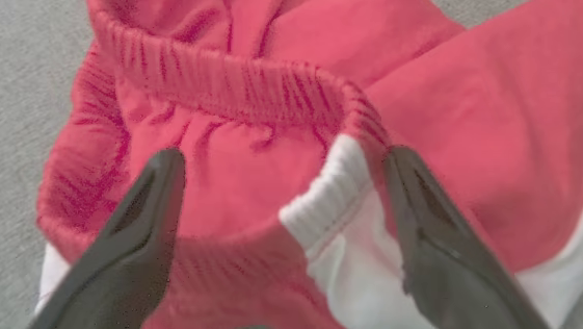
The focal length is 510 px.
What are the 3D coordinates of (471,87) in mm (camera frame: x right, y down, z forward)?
(48, -21, 135)

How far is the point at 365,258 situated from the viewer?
0.357 ft

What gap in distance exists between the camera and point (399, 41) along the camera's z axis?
0.503 ft

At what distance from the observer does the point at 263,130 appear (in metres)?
0.127

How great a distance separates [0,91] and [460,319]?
19.1 cm

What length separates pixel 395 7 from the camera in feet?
0.513

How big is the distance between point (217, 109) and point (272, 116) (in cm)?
1.6

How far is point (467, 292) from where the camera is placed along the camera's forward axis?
0.075 meters

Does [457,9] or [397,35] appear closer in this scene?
[397,35]

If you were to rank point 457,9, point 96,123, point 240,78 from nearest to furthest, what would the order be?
point 240,78, point 96,123, point 457,9

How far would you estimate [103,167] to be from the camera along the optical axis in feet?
0.457

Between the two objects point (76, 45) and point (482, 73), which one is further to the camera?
point (76, 45)

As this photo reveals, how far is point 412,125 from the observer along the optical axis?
133 millimetres

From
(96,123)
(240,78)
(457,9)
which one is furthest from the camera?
(457,9)

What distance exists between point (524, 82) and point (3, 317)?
0.532 ft

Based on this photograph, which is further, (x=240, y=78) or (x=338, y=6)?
(x=338, y=6)

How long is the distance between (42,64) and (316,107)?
0.455 ft

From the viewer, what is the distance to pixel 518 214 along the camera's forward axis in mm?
130

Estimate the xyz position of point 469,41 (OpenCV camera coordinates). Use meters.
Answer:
(0.050, -0.034, 0.140)

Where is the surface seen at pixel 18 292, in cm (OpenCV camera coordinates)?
(-8.1, 3.8, 15.2)

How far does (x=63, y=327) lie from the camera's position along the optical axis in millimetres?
69
